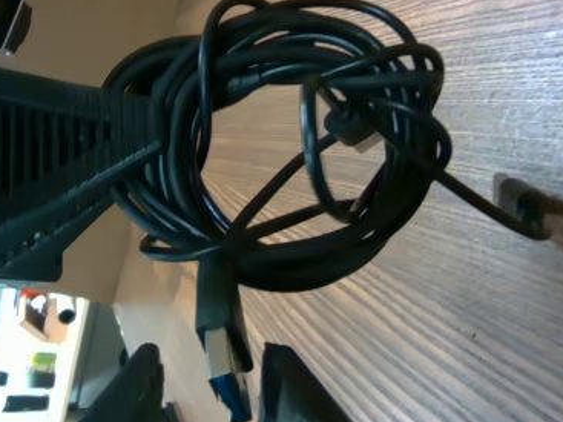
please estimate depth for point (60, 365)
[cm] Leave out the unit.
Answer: 202.6
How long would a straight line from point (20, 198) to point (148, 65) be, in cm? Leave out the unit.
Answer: 5.4
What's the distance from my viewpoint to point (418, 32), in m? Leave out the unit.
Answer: 0.271
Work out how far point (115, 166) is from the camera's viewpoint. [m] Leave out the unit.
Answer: 0.134
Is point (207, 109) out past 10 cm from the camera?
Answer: yes
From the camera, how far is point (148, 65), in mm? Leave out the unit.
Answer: 143
